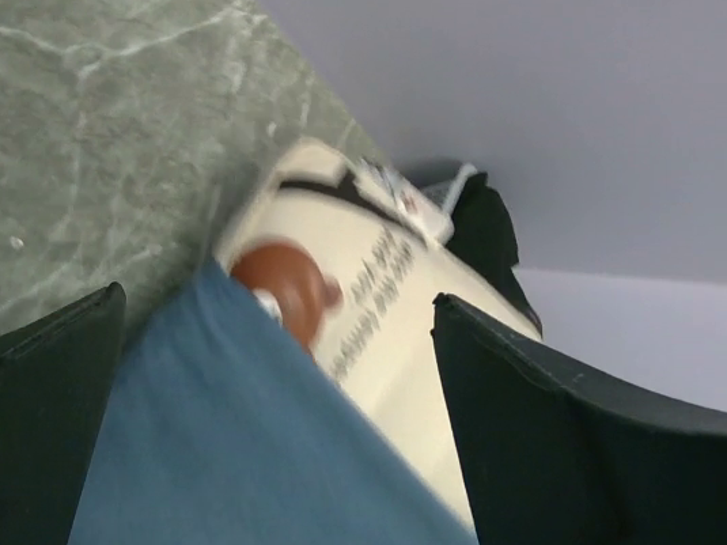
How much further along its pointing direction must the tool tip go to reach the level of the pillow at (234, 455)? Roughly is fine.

approximately 1 cm

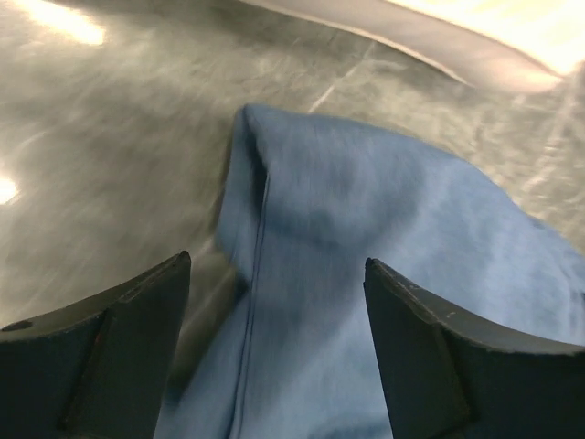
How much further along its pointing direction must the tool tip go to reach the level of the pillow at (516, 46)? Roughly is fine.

approximately 6 cm

